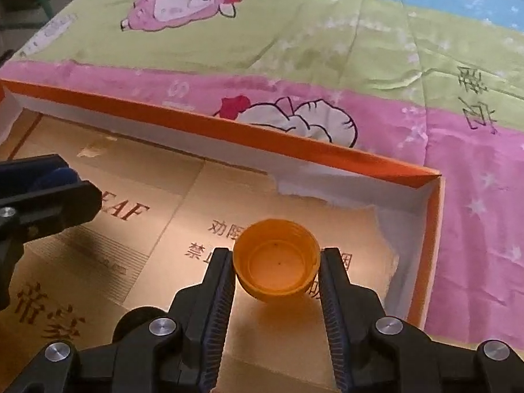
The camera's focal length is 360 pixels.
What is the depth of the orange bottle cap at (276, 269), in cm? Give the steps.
Actual size ≈ 2.9 cm
Endpoints: (276, 218), (276, 301)
Size in pixels = 301 - 218 = 83 px
Depth = focal length * actual size / size in pixels = 360 * 2.9 / 83 = 12.6 cm
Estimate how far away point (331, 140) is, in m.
0.186
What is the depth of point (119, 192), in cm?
17.4
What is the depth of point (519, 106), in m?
0.195
